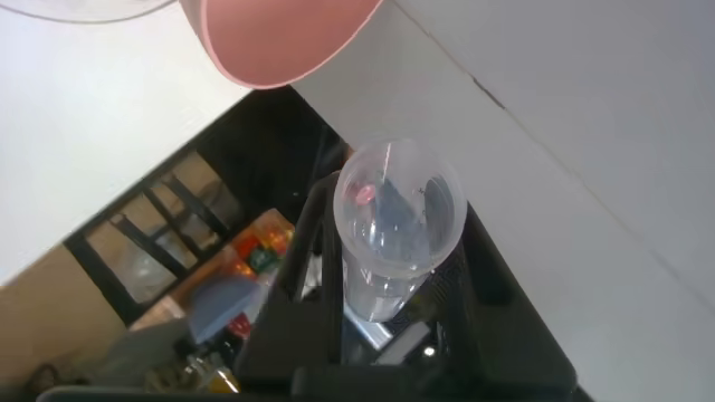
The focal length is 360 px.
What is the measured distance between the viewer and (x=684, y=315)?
14.74 inches

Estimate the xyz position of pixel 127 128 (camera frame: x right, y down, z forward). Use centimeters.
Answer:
(-17.9, -6.0, 28.5)

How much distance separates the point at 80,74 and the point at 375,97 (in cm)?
32.5

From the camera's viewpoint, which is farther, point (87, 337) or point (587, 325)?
point (87, 337)

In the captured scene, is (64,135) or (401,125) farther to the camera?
(401,125)

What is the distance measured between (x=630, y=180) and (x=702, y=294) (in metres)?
0.133

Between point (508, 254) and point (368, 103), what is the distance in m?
0.262

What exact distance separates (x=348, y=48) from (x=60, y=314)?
75.30 inches

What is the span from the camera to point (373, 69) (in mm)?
464

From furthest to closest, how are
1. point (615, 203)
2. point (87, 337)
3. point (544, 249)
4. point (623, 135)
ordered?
point (87, 337) → point (544, 249) → point (615, 203) → point (623, 135)

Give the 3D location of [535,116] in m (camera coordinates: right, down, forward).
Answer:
(0.181, -0.088, 0.361)

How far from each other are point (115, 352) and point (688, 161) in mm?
2863

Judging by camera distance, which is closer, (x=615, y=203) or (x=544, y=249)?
(x=615, y=203)

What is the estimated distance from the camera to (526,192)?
1.395ft

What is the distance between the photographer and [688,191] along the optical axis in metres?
0.306

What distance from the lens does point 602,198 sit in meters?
0.362

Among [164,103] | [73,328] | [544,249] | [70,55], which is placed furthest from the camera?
[73,328]

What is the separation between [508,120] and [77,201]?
421 millimetres

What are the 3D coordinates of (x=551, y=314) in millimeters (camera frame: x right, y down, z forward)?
(245, 137, 450)

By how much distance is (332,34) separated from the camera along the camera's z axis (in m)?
0.262

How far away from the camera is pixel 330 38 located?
10.33 inches

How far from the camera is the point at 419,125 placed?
462mm

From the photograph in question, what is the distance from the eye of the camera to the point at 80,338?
1.913 m
